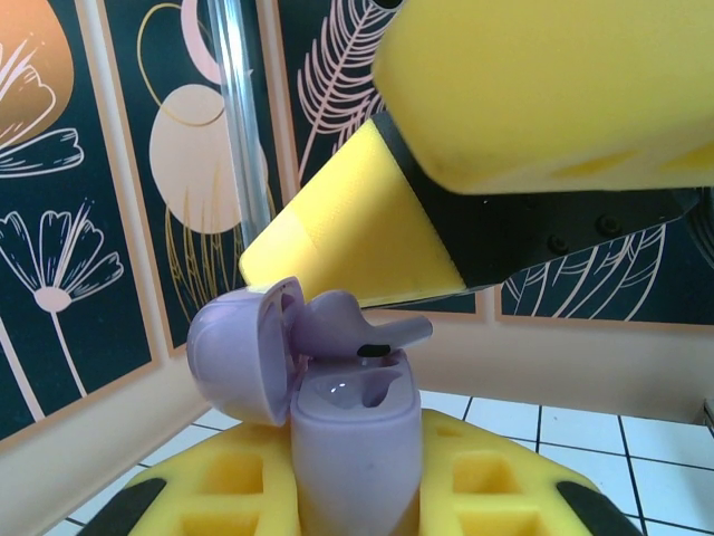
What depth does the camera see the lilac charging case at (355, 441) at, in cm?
5.8 centimeters
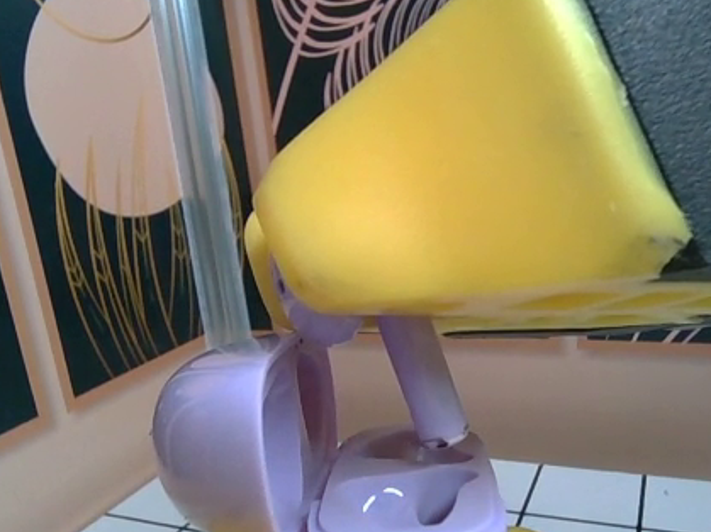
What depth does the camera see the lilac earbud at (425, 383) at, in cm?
7.6 centimeters
